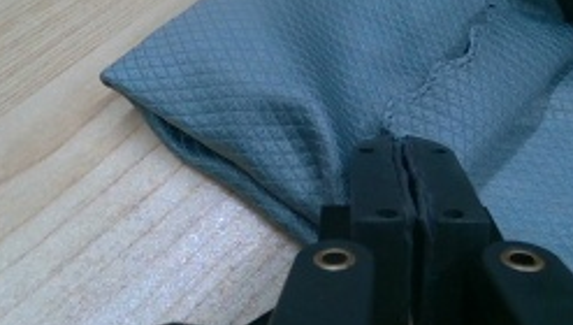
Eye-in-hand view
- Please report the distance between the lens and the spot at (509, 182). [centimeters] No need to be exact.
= 11
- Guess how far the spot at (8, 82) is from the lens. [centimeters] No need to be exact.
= 15
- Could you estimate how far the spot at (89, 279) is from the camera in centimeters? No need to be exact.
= 12
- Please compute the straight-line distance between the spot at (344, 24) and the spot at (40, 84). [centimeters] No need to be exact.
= 9
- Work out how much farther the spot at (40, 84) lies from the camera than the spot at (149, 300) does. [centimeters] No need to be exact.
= 3
